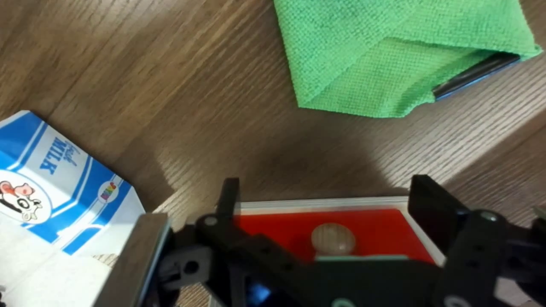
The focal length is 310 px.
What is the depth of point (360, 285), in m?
0.08
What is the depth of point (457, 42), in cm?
16.9
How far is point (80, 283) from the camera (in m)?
1.30
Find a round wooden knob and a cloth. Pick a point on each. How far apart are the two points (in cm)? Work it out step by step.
Round wooden knob: at (332, 238), depth ≈ 17.7 cm
Cloth: at (376, 49), depth ≈ 17.9 cm
Difference across the image ≈ 11.1 cm
Depth difference = 17.9 - 17.7 = 0.2 cm
Total distance = √(difference across the image² + depth difference²) = √(11.1² + 0.2²) = 11.1 cm
